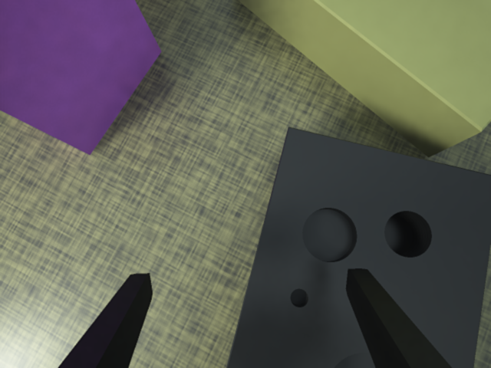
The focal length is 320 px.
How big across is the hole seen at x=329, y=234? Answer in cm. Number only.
2

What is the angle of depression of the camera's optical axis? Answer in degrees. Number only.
80

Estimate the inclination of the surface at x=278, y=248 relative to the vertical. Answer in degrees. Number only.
90

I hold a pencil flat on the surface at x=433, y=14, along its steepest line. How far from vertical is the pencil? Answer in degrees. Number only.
90

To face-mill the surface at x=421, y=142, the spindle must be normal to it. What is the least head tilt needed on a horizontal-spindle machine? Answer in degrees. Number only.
0

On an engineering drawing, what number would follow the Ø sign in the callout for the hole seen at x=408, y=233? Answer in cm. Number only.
2

